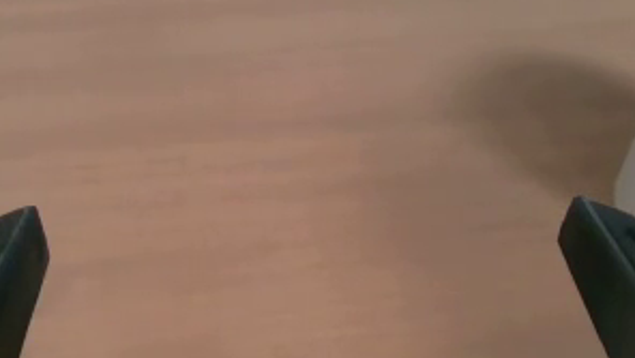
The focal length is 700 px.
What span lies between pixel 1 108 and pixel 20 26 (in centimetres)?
12.1

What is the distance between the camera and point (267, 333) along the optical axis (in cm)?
33.0

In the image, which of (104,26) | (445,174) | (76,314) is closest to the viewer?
(76,314)

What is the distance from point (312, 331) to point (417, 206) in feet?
0.365

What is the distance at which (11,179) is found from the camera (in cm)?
41.0

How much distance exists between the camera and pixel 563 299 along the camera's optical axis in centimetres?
35.7

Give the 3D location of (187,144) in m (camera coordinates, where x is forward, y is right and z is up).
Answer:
(0.445, -0.083, 0.021)

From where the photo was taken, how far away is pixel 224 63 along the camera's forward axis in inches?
20.81

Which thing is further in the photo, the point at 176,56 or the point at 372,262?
the point at 176,56

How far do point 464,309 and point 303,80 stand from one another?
0.749 ft

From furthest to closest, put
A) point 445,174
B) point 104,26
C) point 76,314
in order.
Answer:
point 104,26
point 445,174
point 76,314

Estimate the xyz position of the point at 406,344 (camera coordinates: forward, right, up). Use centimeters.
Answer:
(33.0, 4.2, -7.8)

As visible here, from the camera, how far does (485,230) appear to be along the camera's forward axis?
0.397 metres

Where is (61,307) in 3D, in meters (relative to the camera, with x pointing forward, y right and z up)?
(0.335, -0.128, -0.064)

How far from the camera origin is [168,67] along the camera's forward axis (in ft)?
1.713

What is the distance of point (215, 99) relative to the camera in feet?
1.608

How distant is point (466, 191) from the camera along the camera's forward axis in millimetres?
422

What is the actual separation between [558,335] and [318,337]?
11.5 cm

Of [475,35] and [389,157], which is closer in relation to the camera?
[389,157]

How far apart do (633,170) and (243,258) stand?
0.248m

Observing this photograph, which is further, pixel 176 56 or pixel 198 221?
pixel 176 56

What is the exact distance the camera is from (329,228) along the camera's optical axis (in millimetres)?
391

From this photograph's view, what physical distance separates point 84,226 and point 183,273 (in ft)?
0.224
